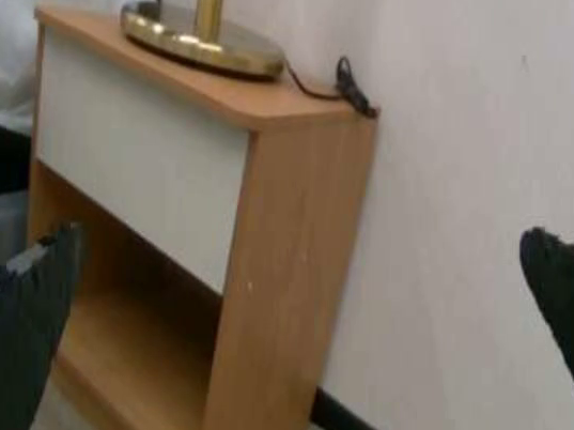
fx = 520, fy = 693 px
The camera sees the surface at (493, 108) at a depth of 73.8 cm.
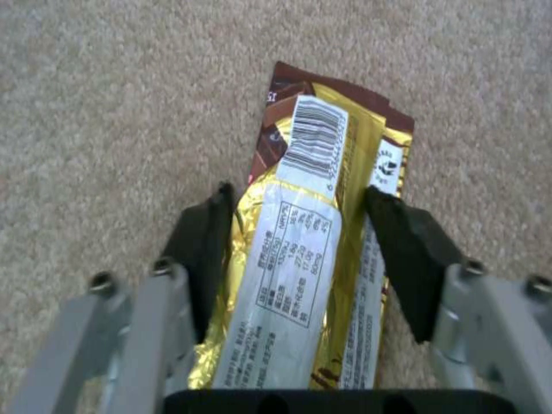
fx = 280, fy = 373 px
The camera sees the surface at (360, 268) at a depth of 12.0 cm.
